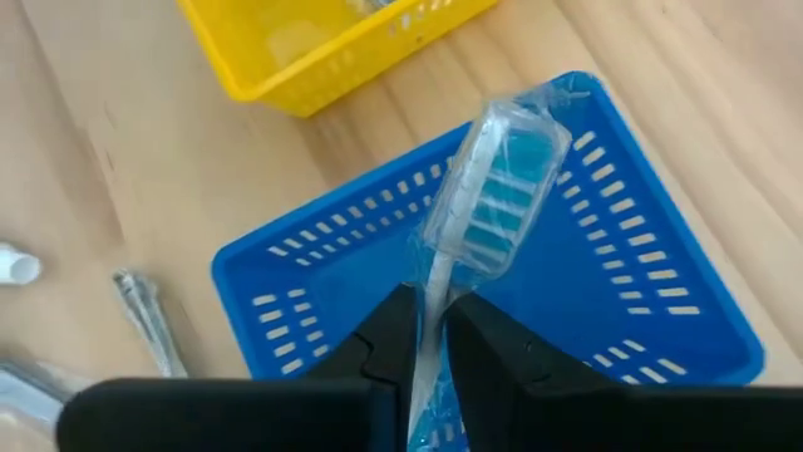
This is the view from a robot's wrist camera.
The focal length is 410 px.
Aligning the claw with the blue tray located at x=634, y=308 in the tool frame takes 8.9cm right and 3.6cm down.
The blue tray lies ahead of the gripper tips, along the gripper axis, by 5.2cm.
